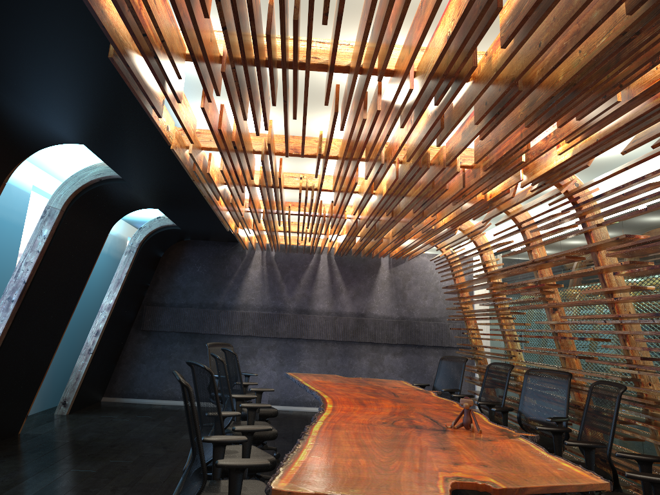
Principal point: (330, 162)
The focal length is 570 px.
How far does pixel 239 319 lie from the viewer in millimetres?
10923

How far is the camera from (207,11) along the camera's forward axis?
2635 mm

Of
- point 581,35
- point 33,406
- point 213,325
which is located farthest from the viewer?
point 213,325

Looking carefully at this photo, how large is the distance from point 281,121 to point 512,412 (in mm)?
7103

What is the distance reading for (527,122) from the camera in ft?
12.6

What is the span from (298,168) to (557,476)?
16.7 feet

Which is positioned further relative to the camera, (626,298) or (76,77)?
(626,298)

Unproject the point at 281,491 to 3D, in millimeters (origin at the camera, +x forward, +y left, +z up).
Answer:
(2539, 216, -1477)

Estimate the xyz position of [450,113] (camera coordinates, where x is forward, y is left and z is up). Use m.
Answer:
(4.02, -0.85, 0.35)

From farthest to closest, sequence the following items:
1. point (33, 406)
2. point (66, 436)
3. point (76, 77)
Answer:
point (33, 406)
point (66, 436)
point (76, 77)

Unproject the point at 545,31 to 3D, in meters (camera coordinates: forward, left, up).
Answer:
(2.79, -1.07, 0.65)

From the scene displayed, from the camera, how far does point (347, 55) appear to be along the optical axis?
139 inches

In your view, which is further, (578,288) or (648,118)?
(578,288)

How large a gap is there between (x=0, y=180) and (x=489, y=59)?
4325mm

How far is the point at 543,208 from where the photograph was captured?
8843 millimetres

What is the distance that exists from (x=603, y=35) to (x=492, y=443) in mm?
2835

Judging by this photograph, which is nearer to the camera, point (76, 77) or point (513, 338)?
point (76, 77)

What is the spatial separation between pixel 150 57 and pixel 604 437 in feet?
14.1

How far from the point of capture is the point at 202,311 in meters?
10.9

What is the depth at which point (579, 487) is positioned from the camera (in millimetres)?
2931

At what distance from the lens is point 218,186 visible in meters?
6.19

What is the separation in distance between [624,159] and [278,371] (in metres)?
7.29

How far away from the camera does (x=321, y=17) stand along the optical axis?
152 inches
